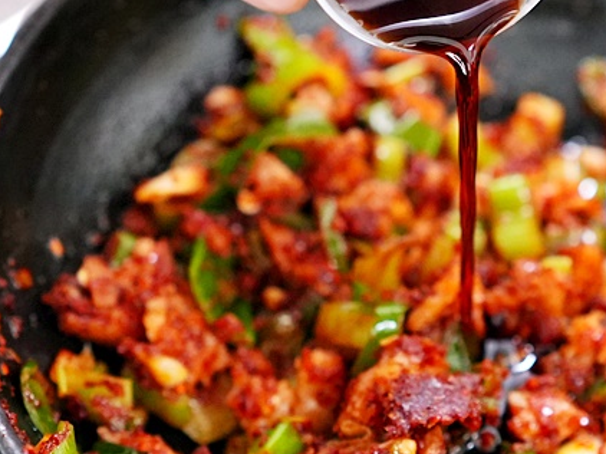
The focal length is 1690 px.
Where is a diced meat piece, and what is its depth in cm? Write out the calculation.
Location: (409, 394)
Edge pixels: (345, 404), (480, 381)
Apparent span = sqrt((480 - 345)^2 + (404 - 381)^2) = 137 px
Actual span: about 2.3 cm
Depth = focal length * actual span / apparent span = 1690 * 2.3 / 137 = 28.4 cm
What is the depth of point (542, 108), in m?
0.361
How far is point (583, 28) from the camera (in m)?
0.371
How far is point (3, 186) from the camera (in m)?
0.297
